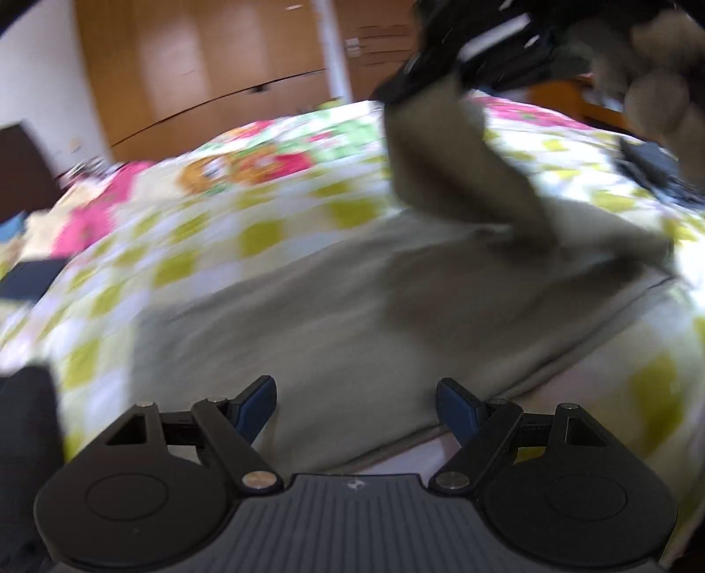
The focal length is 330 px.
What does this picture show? It shows a grey cloth being lifted by a dark gripper above a yellow-and-white checked sheet, with another gripper's jaws in the foreground.
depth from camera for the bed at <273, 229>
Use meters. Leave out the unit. 0.362
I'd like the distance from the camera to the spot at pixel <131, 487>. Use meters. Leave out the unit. 0.048
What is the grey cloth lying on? A yellow-and-white checked sheet
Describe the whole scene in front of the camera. A grey cloth lies on a surface covered with a yellow-and-white checked sheet, and part of the cloth is lifted up by a dark gripper at the upper right. Black gripper jaws with blue pads are at the bottom of the view. Colourful patterned fabric and brown wooden panels are in the background.
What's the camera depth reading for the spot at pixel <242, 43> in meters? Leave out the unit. 1.573
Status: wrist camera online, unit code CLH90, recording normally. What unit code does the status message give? The unit code is CLH90.
